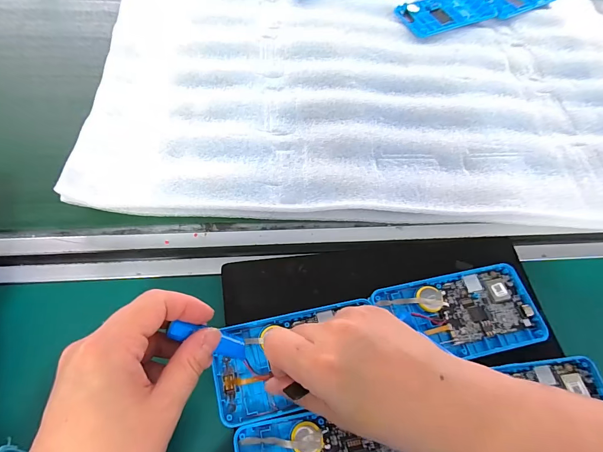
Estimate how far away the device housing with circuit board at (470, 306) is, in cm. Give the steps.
Edges: (370, 304), (516, 273)
True span ≈ 11.3 cm
Span in the image = √((516 − 370)² + (304 − 273)²) = 149 px
Focal length ≈ 340 px
Depth = focal length × true span / span in the image = 340 × 11.3 / 149 = 25.8 cm
